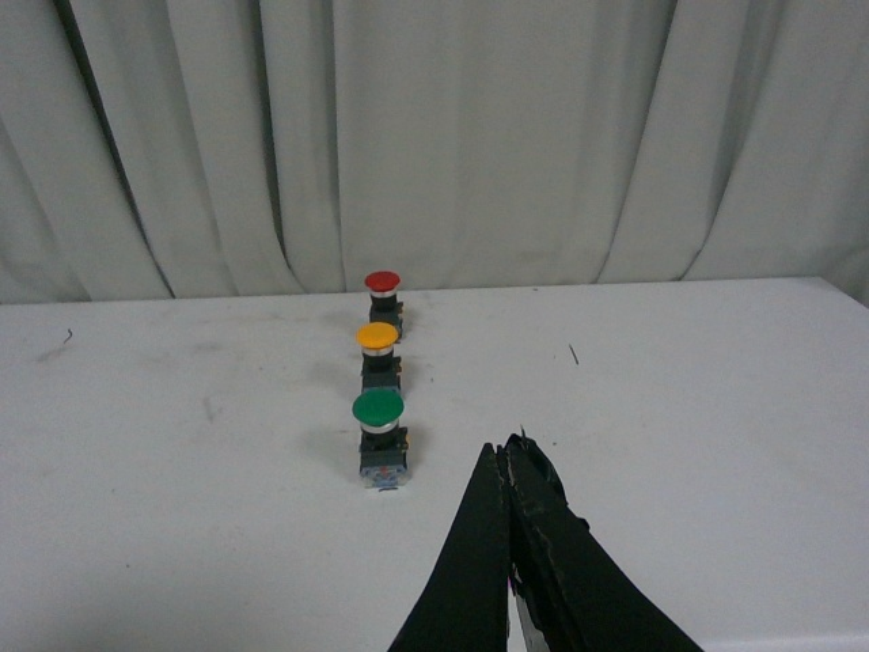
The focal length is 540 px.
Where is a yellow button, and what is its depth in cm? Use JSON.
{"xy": [375, 336], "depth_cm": 48.5}
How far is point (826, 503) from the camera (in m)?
0.418
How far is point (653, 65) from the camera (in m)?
0.559
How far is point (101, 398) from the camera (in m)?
0.547
